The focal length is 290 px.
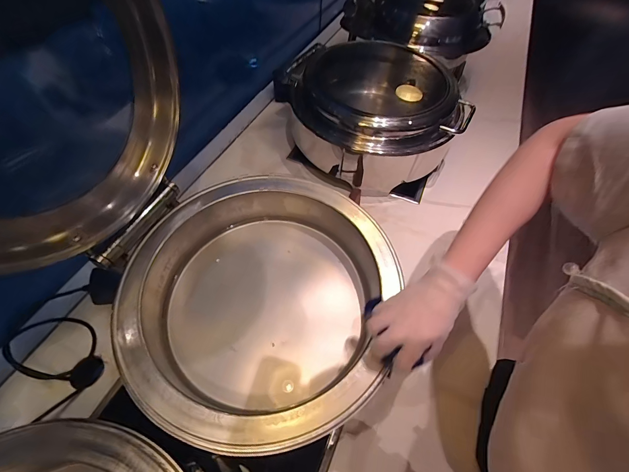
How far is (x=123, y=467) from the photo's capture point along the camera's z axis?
1.058 feet

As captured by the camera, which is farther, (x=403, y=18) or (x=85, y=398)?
(x=403, y=18)

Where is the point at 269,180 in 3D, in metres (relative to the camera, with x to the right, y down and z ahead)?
(-0.089, -0.108, 0.572)

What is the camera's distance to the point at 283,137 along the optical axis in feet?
2.84

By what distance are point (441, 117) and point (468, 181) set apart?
0.48 metres

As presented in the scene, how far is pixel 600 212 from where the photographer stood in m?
0.27

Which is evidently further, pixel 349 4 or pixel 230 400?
pixel 349 4

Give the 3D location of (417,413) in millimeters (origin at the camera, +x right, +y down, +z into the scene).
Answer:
(171, 293, 487)

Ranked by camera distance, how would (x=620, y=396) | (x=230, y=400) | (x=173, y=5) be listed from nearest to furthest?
(x=620, y=396) < (x=230, y=400) < (x=173, y=5)

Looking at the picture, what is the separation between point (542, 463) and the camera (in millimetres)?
233

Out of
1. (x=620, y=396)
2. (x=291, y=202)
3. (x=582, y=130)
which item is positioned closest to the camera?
(x=620, y=396)

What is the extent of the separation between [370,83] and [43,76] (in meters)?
1.03

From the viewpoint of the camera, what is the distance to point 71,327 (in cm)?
54.2

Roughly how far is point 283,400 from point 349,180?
1.780 ft

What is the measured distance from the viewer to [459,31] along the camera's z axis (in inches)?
35.35

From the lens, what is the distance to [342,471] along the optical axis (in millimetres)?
442

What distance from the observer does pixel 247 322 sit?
1.651 feet

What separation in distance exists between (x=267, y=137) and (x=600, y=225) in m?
0.77

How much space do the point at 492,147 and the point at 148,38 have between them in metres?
1.04

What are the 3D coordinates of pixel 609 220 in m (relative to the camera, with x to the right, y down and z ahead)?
(0.254, -0.013, 0.253)

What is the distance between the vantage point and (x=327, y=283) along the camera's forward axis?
0.55 metres

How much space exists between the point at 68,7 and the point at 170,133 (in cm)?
80.8
